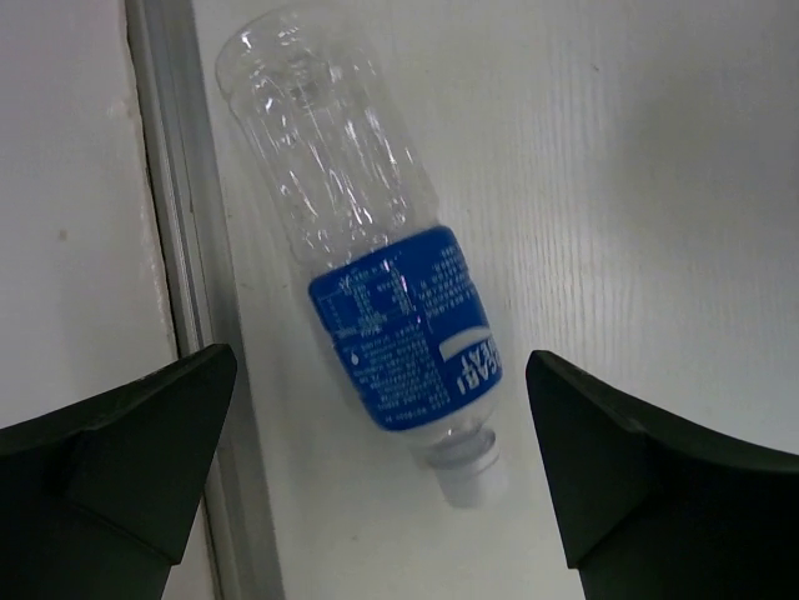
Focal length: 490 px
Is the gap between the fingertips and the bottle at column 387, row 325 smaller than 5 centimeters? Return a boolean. true
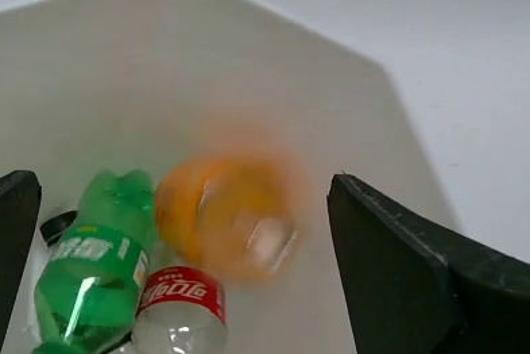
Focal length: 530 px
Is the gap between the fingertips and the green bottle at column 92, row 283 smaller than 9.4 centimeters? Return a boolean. false
